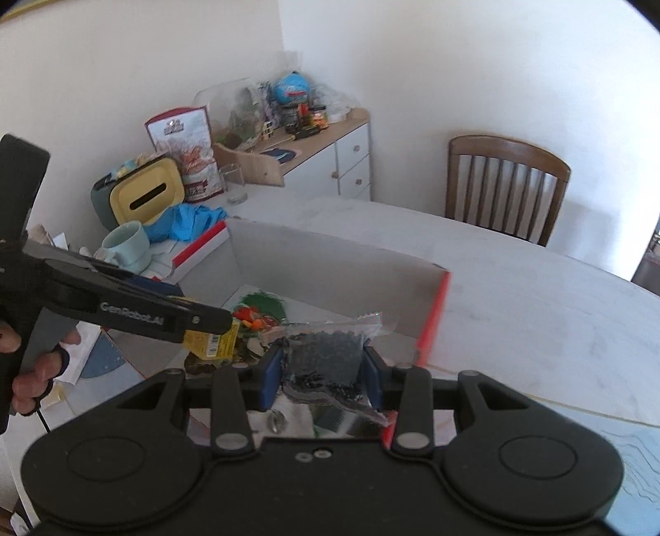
[request] Compute the depth of point 532,339 in camera coordinates. Give it in mm. Tell me briefly.
[reply] Looks like 316 mm.
[request] Compute the depth of point 498,295 in camera coordinates. Give it in mm. Tell me briefly.
[reply] Looks like 377 mm.
[request] Compute the depth of point 239,154 in camera coordinates. Give it in mm. Tell me briefly.
[reply] Looks like 707 mm.
